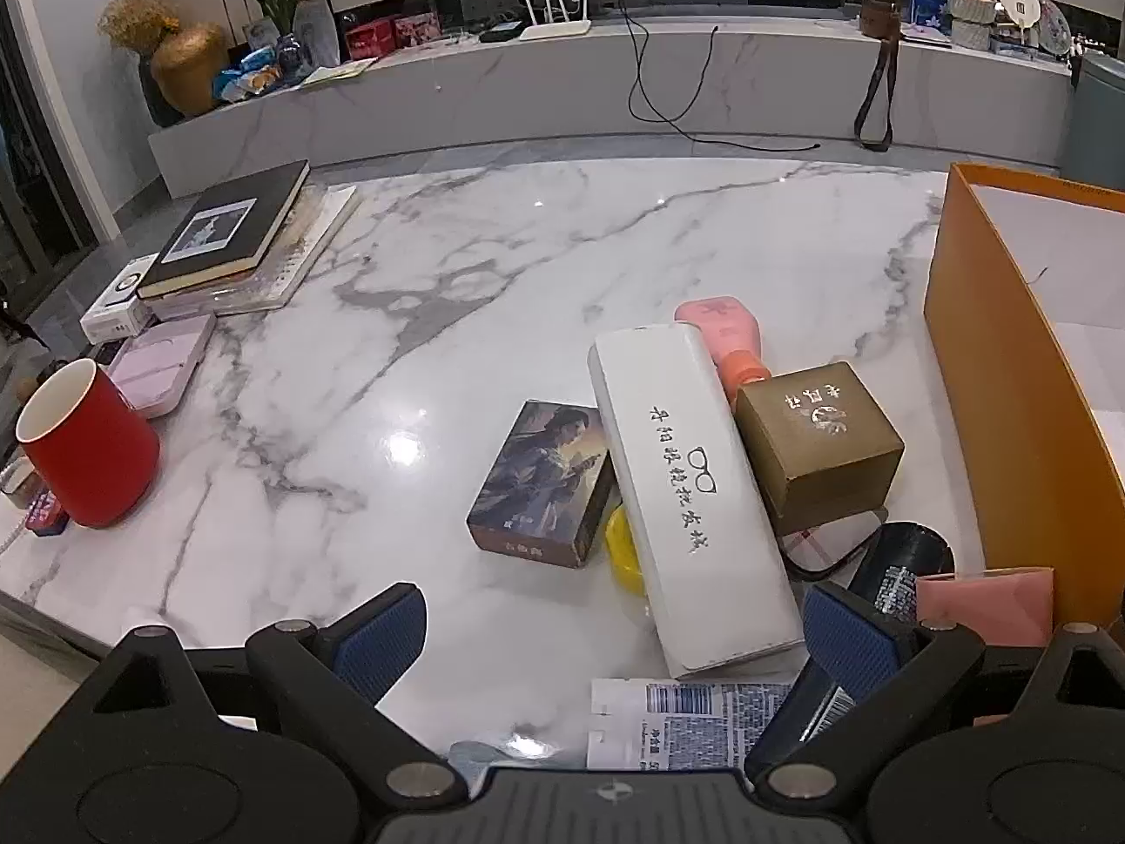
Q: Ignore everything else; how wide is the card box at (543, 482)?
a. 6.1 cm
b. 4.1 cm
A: a
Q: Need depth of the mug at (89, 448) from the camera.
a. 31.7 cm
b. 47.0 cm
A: a
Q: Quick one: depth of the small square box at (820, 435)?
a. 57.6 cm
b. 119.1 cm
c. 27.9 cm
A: c
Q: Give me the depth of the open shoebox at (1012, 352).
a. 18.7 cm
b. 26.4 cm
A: b
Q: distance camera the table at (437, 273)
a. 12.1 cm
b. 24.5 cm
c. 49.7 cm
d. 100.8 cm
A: c
